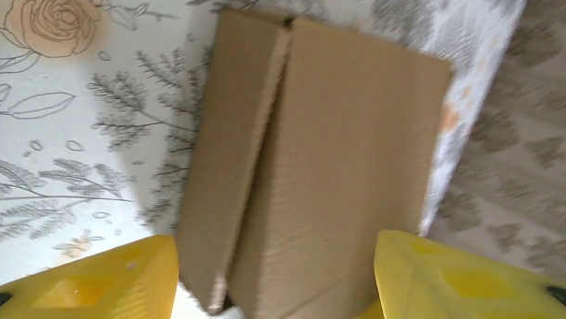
**How far is the paper box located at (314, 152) beyond where the jaws currently end, along the gripper axis? Measure in mm. A rough figure will do.**
74

**quick check: the paper box left or right of the tool tip**
right

